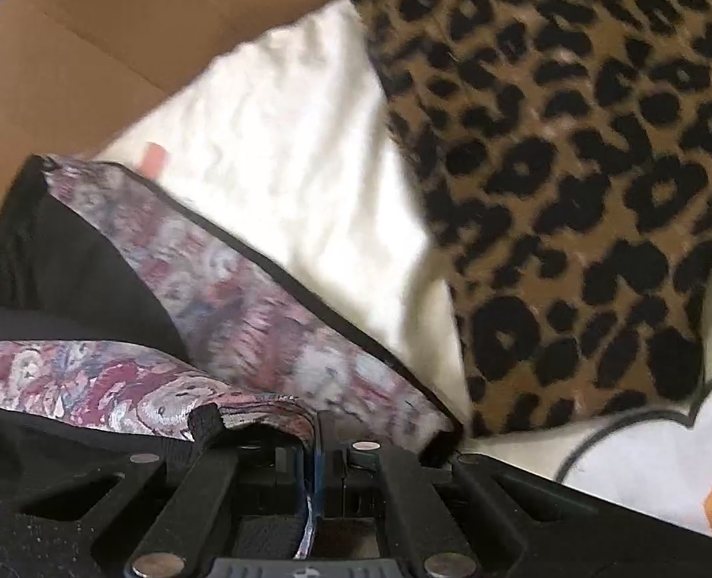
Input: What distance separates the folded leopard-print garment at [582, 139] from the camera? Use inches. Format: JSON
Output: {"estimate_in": 6.3}
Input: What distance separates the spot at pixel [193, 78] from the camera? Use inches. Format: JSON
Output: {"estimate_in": 17.7}
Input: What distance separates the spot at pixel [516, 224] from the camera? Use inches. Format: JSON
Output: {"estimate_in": 6.9}
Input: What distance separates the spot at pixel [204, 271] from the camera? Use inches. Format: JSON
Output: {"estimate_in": 11.7}
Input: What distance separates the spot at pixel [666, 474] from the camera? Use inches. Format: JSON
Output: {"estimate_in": 5.6}
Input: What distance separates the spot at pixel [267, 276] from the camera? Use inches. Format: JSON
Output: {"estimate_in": 10.3}
